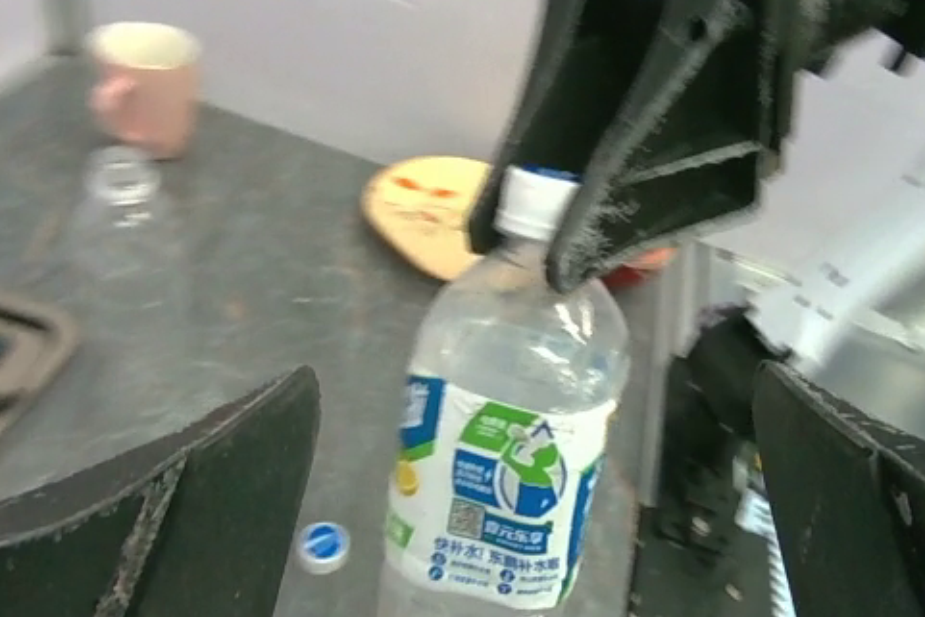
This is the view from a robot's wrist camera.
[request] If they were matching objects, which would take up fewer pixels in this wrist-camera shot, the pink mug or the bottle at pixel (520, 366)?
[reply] the pink mug
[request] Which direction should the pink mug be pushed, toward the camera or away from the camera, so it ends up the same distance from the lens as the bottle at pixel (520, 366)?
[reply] toward the camera
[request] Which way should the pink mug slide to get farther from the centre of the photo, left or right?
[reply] left
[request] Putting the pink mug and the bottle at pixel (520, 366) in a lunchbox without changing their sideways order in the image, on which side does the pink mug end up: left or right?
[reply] left
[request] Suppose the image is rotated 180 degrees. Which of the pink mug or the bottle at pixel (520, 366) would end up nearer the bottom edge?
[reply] the pink mug
